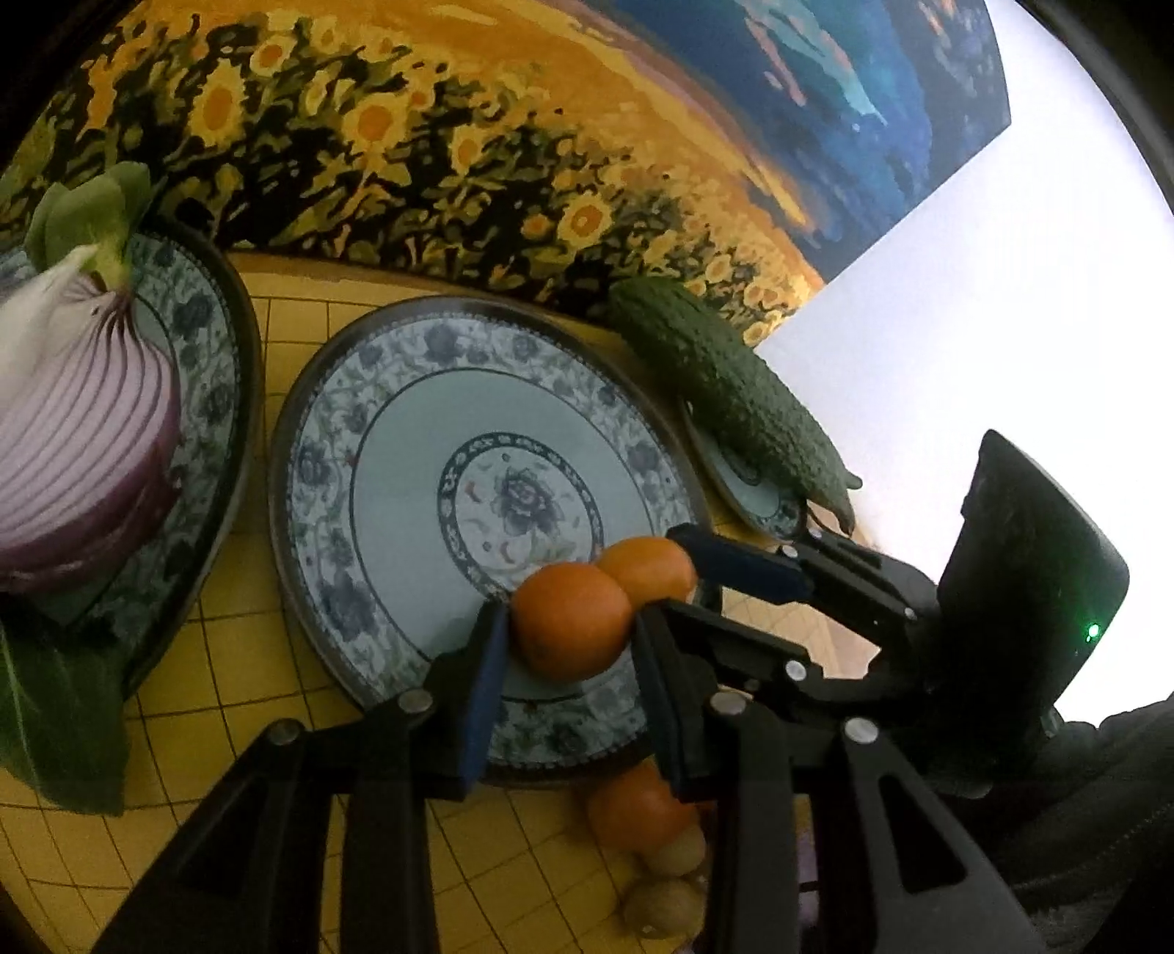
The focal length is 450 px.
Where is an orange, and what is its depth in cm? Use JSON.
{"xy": [572, 614], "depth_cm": 11.2}
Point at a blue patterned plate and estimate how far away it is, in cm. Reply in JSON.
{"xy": [454, 448], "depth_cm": 14.7}
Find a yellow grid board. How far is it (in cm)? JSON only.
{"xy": [523, 879], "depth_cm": 10.1}
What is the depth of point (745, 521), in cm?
24.2
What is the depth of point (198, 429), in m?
0.09
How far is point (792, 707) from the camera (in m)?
0.10
